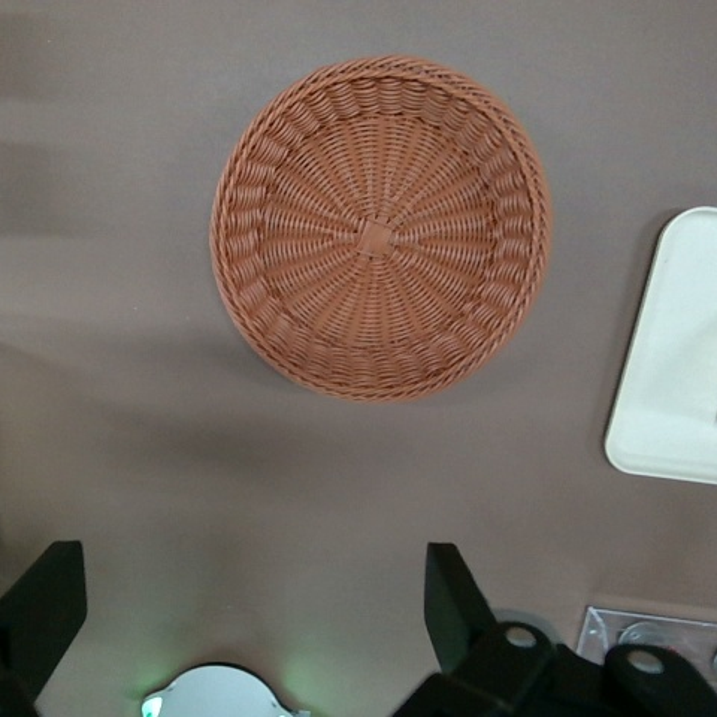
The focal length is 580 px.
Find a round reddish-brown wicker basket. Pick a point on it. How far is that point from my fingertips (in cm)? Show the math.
Where the fingertips would meet: at (259, 551), depth: about 16.3 cm
Round reddish-brown wicker basket: at (383, 208), depth: about 53.4 cm
Ahead = object depth - fingertip depth = 53.4 - 16.3 = 37.1 cm
Right of the fingertips: about 8.6 cm
Down from the fingertips: about -19.8 cm
Distance = sqrt(ahead^2 + right^2 + down^2) = sqrt(37.1^2 + 8.6^2 + (-19.8)^2) = 42.9 cm
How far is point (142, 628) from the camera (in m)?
0.682
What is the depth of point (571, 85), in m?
0.511
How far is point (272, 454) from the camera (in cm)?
61.7
